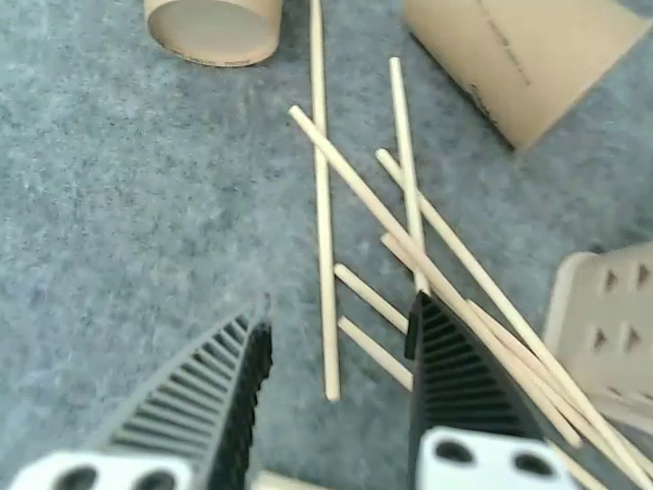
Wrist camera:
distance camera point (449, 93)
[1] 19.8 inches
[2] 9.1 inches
2

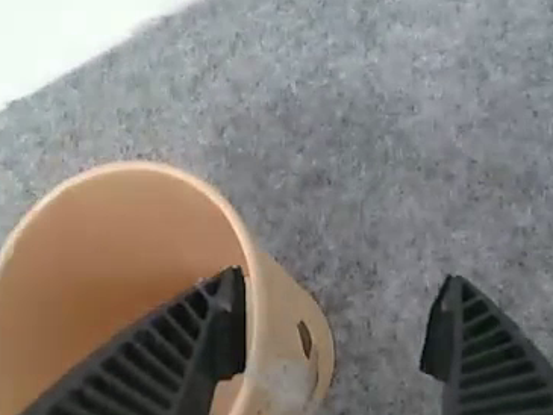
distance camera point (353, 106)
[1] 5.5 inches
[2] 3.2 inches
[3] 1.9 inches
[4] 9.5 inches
4

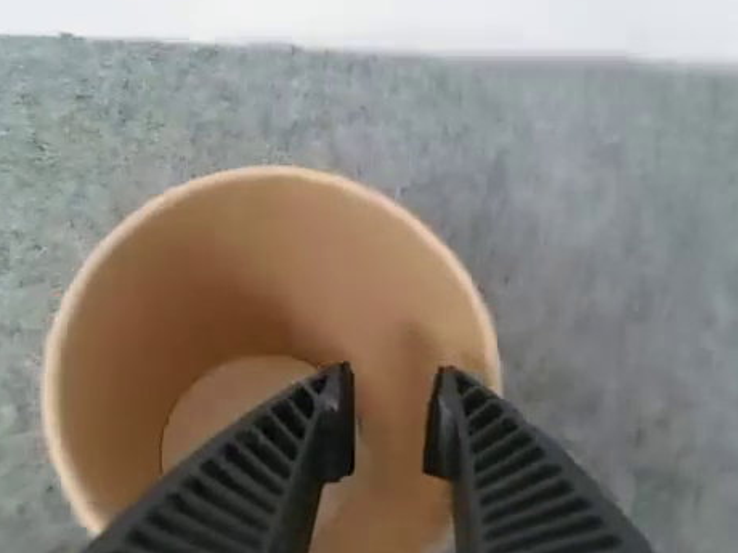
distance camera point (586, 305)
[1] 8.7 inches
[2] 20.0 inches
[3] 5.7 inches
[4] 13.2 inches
1

